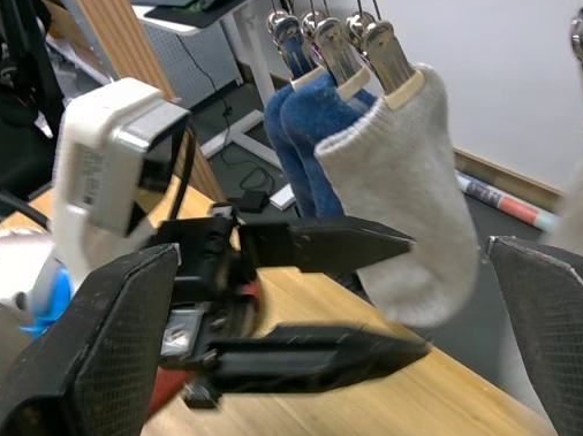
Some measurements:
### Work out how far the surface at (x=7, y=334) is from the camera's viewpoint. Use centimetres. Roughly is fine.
22cm

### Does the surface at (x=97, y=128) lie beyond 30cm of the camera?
No

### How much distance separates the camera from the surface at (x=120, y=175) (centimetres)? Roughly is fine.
15cm

